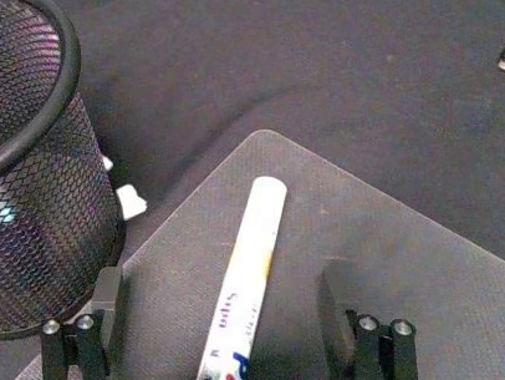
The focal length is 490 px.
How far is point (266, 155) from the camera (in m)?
0.229
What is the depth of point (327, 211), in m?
0.208
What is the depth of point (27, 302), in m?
0.163
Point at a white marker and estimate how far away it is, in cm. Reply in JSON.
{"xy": [231, 333], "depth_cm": 16.4}
